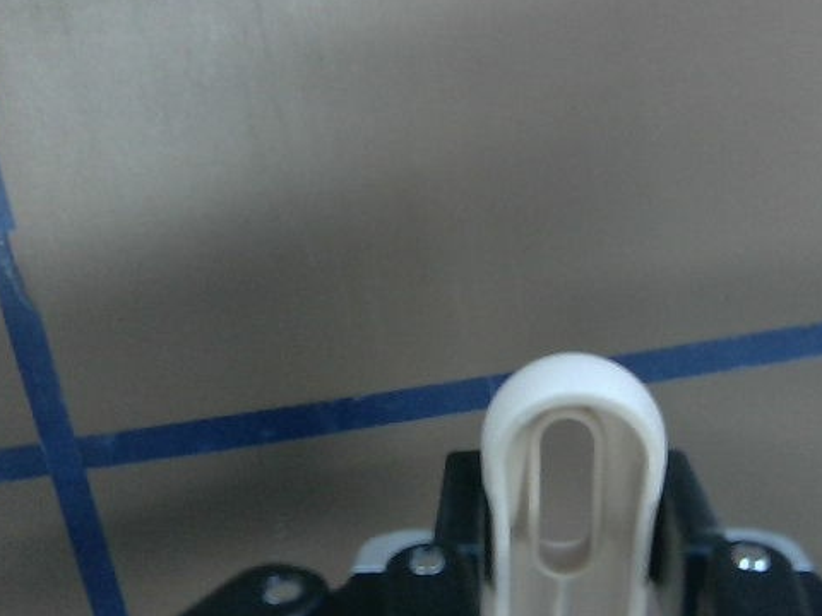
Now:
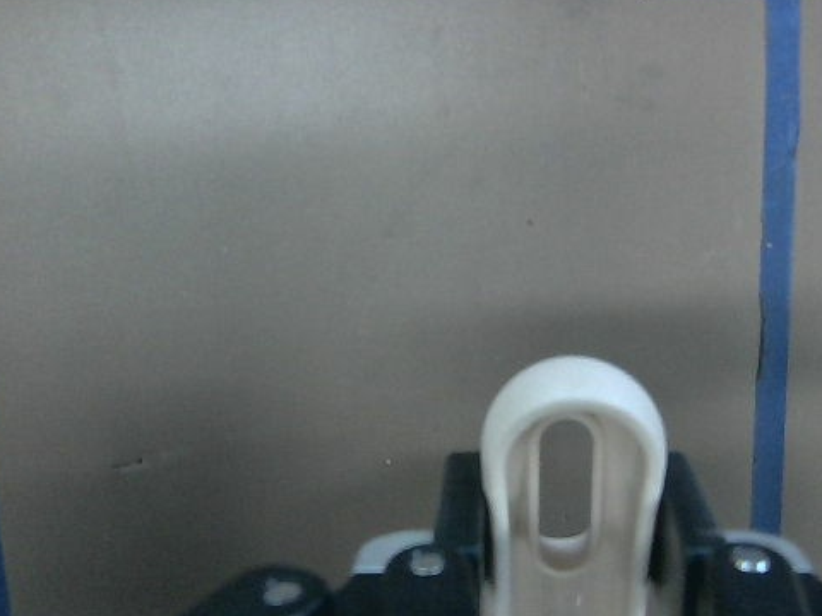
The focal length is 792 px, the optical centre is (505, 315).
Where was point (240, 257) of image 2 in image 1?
out of view
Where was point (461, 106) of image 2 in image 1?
out of view
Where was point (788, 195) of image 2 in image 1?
out of view
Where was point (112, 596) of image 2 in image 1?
out of view
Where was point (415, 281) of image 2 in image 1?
out of view
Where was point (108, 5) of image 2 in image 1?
out of view
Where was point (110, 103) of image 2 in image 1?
out of view
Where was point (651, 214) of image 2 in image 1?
out of view
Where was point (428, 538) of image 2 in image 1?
on the gripper
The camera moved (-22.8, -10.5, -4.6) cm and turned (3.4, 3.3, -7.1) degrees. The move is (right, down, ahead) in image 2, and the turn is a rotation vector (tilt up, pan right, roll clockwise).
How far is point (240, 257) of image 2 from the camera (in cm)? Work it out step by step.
Match in image 1: out of view, so can't triangulate
Depth by eye: about 23.2 cm
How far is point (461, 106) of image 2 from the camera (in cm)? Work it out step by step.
Match in image 1: out of view, so can't triangulate
Depth by eye: about 23.0 cm
